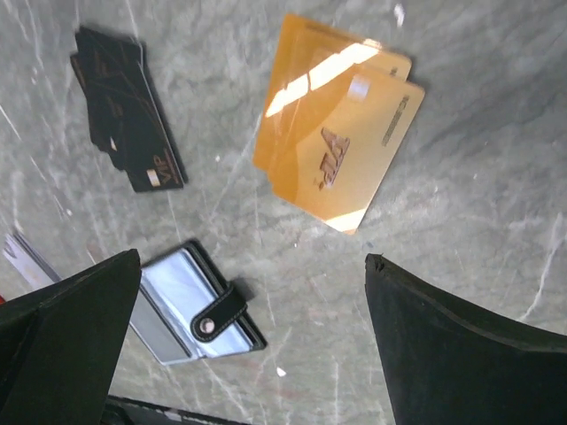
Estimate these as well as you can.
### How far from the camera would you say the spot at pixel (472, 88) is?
16.2 centimetres

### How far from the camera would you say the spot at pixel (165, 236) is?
30.3 centimetres

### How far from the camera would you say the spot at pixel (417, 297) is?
9.7 centimetres

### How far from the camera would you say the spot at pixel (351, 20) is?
17.1 centimetres

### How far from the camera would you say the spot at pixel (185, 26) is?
20.9 centimetres

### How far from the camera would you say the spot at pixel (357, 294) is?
23.9 centimetres

